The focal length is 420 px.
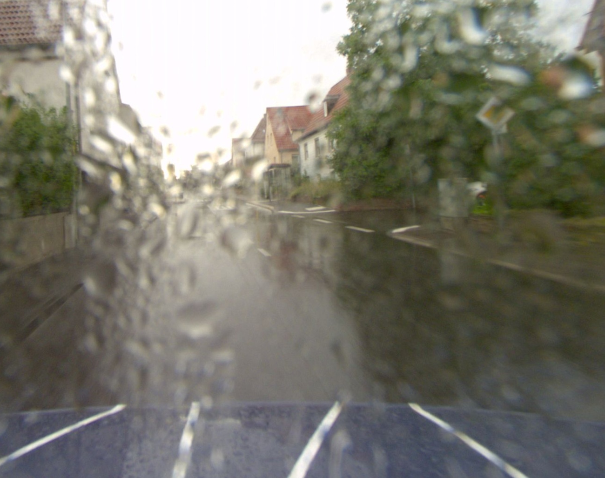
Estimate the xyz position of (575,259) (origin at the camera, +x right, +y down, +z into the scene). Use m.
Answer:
(4.60, 0.28, 9.07)

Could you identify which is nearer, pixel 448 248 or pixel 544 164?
pixel 544 164

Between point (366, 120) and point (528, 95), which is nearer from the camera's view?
point (528, 95)

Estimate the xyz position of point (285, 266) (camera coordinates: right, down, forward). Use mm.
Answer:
(-458, 534, 8774)

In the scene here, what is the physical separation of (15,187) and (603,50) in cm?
1230

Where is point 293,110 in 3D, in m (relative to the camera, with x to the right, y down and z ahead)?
(-1.37, -13.99, 46.14)

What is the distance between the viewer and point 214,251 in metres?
10.5

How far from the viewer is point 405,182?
805 inches

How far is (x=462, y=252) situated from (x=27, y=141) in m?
9.08

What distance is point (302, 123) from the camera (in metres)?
44.1

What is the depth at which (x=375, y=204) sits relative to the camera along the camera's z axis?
20.8m

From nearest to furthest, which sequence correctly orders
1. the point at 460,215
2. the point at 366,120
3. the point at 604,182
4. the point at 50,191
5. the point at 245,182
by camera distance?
the point at 50,191
the point at 604,182
the point at 460,215
the point at 366,120
the point at 245,182

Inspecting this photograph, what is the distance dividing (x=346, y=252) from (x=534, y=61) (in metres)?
13.3

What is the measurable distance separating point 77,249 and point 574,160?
11002 millimetres

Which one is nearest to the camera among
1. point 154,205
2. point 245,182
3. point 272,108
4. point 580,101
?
point 580,101

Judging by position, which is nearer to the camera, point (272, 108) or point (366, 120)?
point (366, 120)

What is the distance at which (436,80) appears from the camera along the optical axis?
2064 cm

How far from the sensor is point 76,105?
1027cm

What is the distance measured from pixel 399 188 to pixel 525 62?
10.2 metres

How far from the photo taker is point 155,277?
24.9 ft

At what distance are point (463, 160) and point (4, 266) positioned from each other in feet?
60.1

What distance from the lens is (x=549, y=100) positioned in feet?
62.7

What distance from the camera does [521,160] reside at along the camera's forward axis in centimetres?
984
